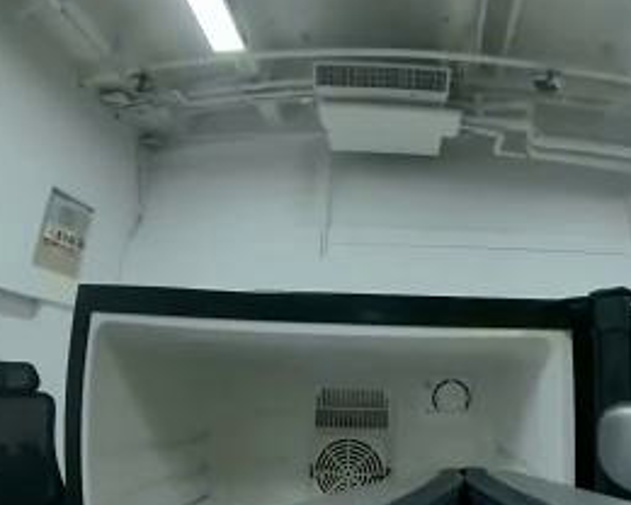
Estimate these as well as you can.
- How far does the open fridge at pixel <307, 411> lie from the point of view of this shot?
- 0.42 meters or so.
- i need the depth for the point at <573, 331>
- Roughly 0.20 meters from the viewpoint.
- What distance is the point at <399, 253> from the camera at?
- That's 2.59 meters.
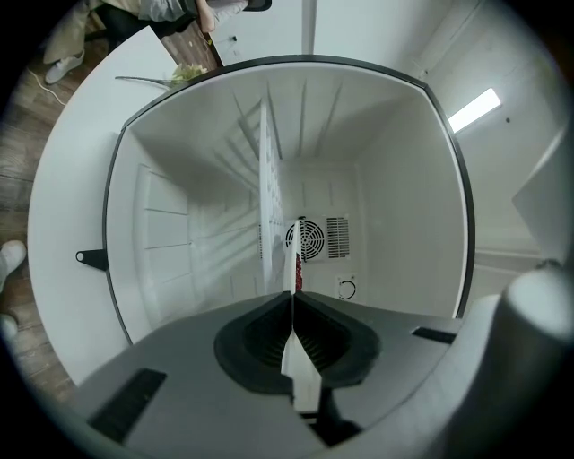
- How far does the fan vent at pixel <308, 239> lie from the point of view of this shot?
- 0.27 meters or so.
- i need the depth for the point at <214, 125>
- Roughly 0.14 meters from the viewpoint.
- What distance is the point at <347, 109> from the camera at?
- That's 0.13 meters.
